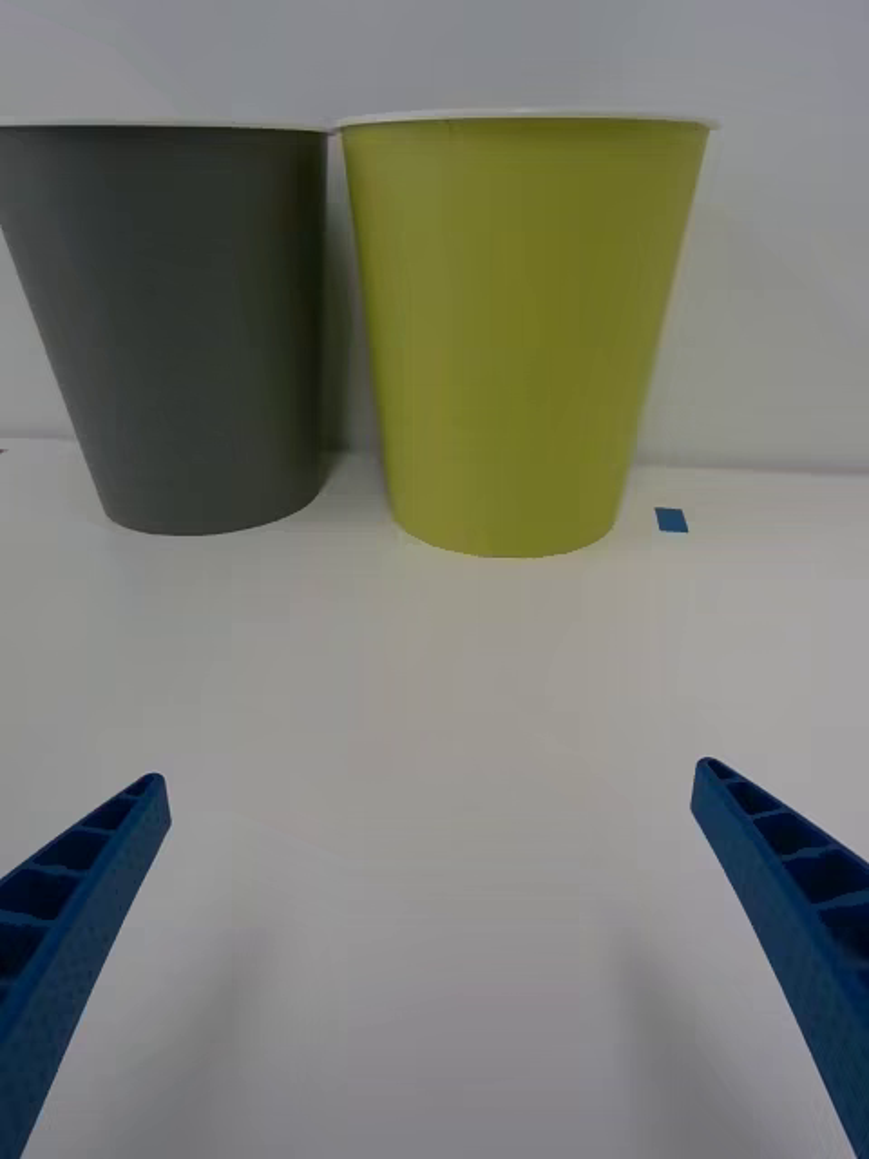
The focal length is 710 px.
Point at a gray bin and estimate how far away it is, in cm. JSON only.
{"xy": [190, 328], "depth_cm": 38.9}
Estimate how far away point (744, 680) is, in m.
0.332
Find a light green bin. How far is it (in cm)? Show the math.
Location: (516, 328)
Edge pixels: (525, 118), (525, 556)
Size in pixels = 556 - 118 = 438 px
Physical size ~ 22.6 cm
Depth = focal length * physical size / size in pixels = 710 * 22.6 / 438 = 36.6 cm
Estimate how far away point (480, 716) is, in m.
0.311
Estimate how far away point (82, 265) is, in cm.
36.6
